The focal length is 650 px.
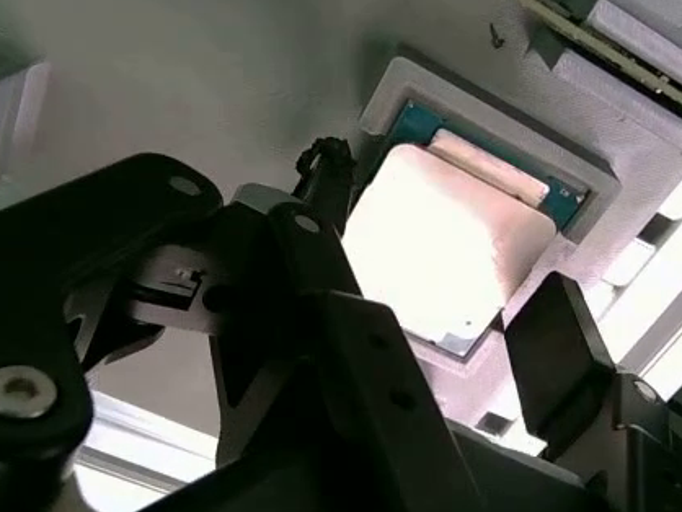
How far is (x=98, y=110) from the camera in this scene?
6.20 inches

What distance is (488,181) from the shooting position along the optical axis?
14.1cm

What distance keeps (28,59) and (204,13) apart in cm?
4.2

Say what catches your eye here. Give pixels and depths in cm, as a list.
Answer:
- cpu (439, 247): 14.7 cm

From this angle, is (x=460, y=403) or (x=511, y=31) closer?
(x=511, y=31)

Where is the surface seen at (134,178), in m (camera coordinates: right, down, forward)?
(-0.033, -0.012, 0.107)

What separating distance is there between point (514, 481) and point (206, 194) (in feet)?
0.219

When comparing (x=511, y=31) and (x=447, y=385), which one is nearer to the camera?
(x=511, y=31)

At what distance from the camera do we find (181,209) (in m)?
0.104

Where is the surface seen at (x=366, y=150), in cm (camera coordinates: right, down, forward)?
(0.6, -2.5, 15.5)

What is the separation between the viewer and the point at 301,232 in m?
0.113

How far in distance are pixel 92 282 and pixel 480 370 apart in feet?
0.409

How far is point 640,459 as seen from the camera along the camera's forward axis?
90mm

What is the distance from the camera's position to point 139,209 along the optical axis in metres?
0.100

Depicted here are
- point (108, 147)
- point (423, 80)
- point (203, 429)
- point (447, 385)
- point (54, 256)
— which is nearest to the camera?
point (54, 256)

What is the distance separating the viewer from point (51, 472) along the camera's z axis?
0.064m

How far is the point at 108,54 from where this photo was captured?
151 mm
